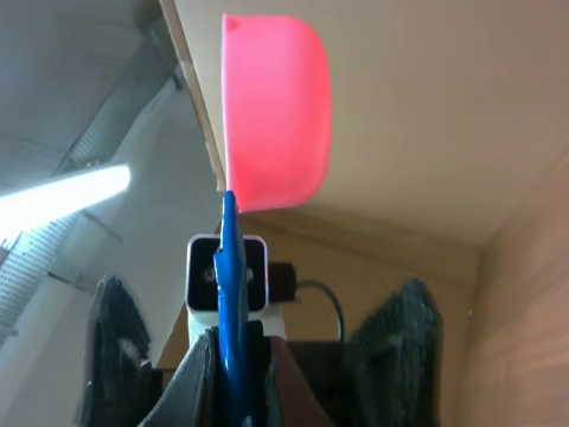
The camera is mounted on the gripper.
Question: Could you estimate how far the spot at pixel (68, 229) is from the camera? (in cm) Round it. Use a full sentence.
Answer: The z-distance from the camera to the spot at pixel (68, 229) is 211 centimetres.

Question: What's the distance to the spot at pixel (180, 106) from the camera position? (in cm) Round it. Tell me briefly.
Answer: The spot at pixel (180, 106) sits 296 centimetres from the camera.

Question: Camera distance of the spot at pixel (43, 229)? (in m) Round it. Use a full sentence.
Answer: Seen from the camera, the spot at pixel (43, 229) lies at a depth of 1.96 metres.

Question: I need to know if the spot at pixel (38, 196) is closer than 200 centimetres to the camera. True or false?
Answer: True.

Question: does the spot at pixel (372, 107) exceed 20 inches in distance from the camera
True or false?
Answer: True.

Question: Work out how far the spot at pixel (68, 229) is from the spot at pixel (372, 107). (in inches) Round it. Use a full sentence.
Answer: A straight line from the spot at pixel (68, 229) to the spot at pixel (372, 107) would be 78 inches long.

